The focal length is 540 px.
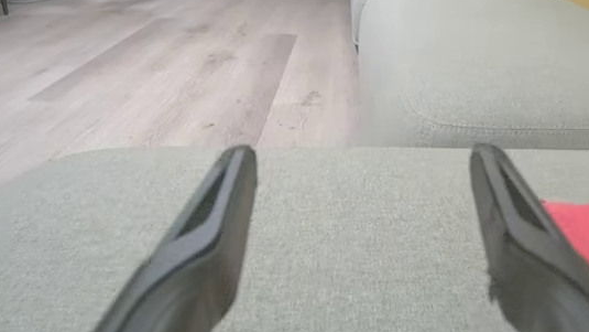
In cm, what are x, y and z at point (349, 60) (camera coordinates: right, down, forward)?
(21.3, -41.0, 204.1)

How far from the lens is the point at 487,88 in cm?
66.0

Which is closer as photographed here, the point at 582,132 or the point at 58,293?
the point at 58,293

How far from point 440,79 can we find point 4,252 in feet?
1.765

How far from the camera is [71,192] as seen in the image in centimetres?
43.2

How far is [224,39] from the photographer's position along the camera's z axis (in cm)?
232.3

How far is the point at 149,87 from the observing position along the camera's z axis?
1.771 meters

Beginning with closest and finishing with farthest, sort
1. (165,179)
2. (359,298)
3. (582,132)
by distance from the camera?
(359,298)
(165,179)
(582,132)

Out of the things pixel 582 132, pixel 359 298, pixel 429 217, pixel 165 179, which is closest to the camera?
pixel 359 298

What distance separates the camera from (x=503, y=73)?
2.270 ft

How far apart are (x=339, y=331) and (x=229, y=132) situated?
47.27 inches

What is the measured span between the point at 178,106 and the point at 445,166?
127.5 centimetres

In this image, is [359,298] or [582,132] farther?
[582,132]

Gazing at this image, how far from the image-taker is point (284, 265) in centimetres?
31.6

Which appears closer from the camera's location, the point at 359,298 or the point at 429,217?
the point at 359,298

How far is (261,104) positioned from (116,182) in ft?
3.930

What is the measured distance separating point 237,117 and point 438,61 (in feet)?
2.800

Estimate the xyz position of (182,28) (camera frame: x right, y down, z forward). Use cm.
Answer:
(-51.3, -64.0, 251.5)

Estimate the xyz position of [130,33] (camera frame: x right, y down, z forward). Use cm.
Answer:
(-70.8, -58.0, 239.6)

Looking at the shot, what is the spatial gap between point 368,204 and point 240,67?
1.634 m

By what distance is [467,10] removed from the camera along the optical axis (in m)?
1.053

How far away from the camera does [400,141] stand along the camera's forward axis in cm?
67.3

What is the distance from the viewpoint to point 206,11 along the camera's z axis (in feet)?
9.331
